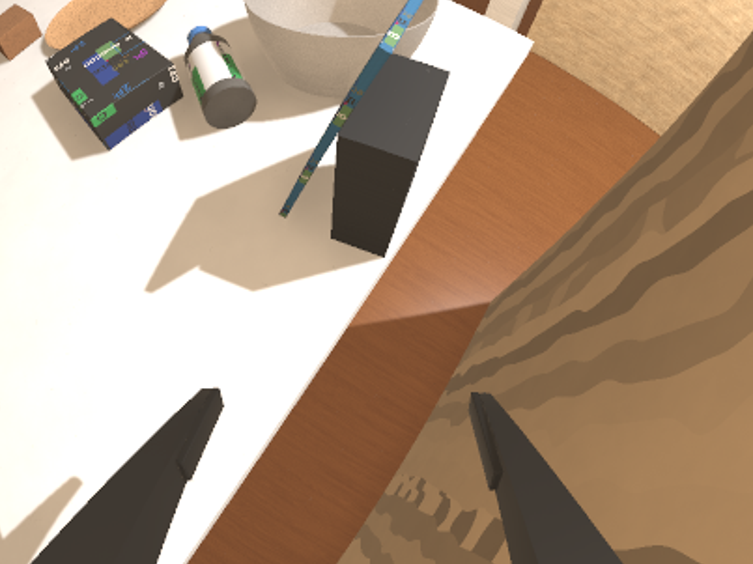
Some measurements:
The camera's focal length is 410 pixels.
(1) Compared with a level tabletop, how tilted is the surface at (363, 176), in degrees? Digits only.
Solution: 90
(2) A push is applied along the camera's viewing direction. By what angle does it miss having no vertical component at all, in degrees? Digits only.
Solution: 67
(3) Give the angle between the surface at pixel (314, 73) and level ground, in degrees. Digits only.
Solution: 73
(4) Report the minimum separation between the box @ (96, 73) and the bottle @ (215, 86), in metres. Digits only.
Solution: 0.012
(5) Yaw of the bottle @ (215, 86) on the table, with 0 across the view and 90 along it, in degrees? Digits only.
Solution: 62
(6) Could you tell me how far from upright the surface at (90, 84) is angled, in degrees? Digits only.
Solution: 90
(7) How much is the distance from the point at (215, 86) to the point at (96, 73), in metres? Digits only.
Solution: 0.154
